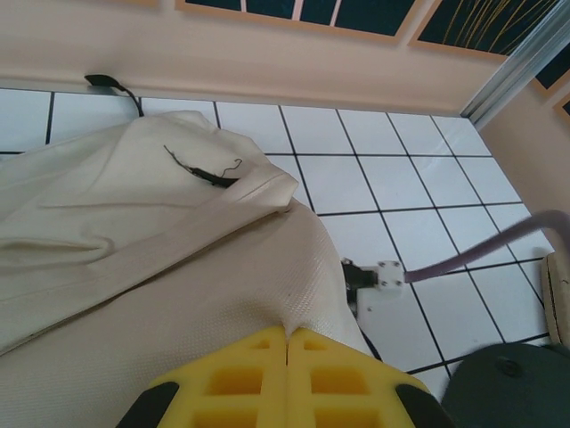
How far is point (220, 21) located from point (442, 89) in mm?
430

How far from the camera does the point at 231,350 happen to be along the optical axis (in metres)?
0.077

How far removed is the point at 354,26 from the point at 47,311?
1.643 ft

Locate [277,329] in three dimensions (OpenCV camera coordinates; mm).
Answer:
(-1, 28, 88)

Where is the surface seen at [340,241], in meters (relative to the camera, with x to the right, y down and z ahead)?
(0.071, 0.031, 0.438)

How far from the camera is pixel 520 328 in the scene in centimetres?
44.7

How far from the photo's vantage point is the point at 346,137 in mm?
546

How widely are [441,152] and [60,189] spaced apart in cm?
55.8

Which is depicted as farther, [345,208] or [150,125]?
[345,208]

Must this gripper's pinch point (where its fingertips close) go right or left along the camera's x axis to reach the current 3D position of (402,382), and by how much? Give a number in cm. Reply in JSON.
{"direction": "right", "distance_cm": 2.1}

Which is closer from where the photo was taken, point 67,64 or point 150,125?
point 150,125

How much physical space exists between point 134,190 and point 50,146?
0.316ft

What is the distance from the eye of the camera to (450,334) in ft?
1.353

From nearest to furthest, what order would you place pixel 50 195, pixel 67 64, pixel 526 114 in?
1. pixel 50 195
2. pixel 67 64
3. pixel 526 114

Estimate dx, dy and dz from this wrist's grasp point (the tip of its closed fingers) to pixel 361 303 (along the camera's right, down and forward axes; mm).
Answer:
(50, 23, 137)

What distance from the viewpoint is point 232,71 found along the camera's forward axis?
51.2 centimetres

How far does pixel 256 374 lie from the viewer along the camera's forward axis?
0.071m

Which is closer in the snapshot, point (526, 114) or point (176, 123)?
point (176, 123)

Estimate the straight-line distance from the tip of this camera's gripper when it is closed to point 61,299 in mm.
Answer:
252

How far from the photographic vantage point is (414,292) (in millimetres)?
430

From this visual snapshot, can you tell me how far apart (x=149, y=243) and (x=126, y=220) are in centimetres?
4.1

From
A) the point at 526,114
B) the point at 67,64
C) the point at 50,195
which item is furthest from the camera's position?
the point at 526,114

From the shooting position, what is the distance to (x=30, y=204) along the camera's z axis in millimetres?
316

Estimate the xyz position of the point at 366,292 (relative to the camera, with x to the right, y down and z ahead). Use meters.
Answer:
(0.054, 0.050, 0.229)

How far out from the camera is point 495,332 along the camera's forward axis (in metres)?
0.432

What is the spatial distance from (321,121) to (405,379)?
1.697ft

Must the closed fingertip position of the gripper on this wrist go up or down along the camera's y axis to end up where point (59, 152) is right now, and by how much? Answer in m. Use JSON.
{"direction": "up", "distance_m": 0.099}
